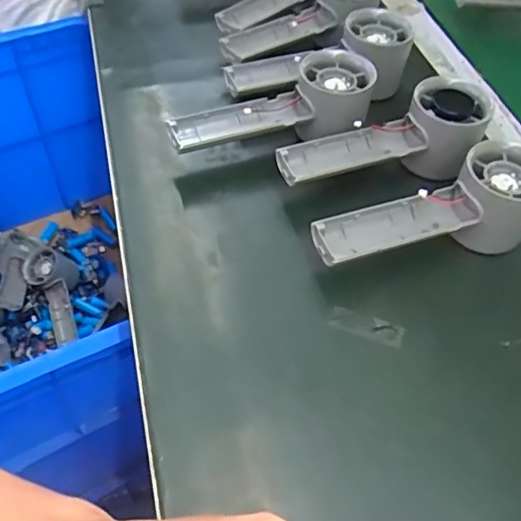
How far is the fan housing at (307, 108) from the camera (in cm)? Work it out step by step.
Edge pixels: (169, 133), (377, 78)
Actual span ≈ 17.0 cm
Apparent span = √((377 − 169)² + (133 − 78)²) = 215 px
Focal length ≈ 560 px
Depth = focal length × actual span / apparent span = 560 × 17.0 / 215 = 44.3 cm
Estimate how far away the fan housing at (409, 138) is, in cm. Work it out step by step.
Edge pixels: (290, 186), (487, 94)
Actual span ≈ 16.2 cm
Apparent span = √((487 − 290)² + (186 − 94)²) = 217 px
Depth = focal length × actual span / apparent span = 560 × 16.2 / 217 = 41.8 cm
